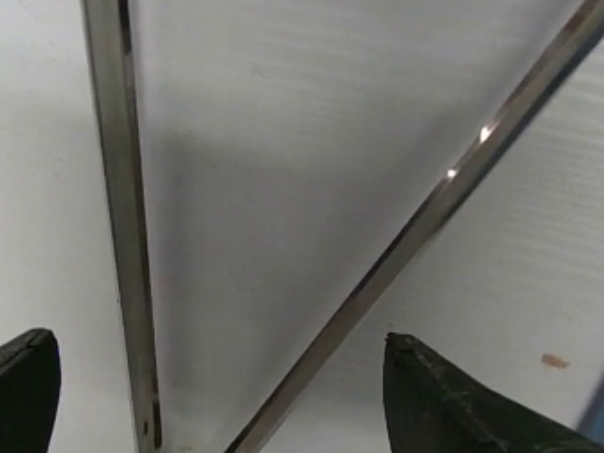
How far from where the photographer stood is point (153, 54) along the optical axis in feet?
0.57

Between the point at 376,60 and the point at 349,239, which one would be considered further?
the point at 349,239

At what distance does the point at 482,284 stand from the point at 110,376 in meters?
0.12

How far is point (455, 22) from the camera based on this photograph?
6.13 inches

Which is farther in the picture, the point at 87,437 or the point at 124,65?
the point at 87,437

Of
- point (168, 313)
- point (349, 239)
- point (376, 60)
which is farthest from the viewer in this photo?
point (168, 313)

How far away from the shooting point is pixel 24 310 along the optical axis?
0.22m

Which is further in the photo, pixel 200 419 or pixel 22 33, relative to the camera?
pixel 200 419

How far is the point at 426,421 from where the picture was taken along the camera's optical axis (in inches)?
4.43

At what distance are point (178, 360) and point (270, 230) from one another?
2.21 inches

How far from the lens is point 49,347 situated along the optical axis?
0.14 meters

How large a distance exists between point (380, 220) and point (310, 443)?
0.08m

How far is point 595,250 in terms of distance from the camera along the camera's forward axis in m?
0.17

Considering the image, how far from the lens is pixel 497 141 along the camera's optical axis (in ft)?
0.54

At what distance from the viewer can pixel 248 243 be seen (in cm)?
19.0

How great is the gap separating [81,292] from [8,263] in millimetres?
26

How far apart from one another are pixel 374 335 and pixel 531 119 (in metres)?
0.07

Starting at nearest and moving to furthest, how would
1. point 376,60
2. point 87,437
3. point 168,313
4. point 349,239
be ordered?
point 376,60 → point 349,239 → point 168,313 → point 87,437

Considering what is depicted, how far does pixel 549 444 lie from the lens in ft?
0.29

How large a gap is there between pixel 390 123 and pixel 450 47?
0.02 metres

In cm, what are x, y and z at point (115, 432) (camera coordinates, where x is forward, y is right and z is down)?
(23.5, -6.4, 7.1)

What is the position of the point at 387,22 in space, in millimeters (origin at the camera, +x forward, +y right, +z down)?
(159, 18, -44)

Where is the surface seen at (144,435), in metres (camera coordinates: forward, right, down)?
(0.232, -0.053, 0.071)
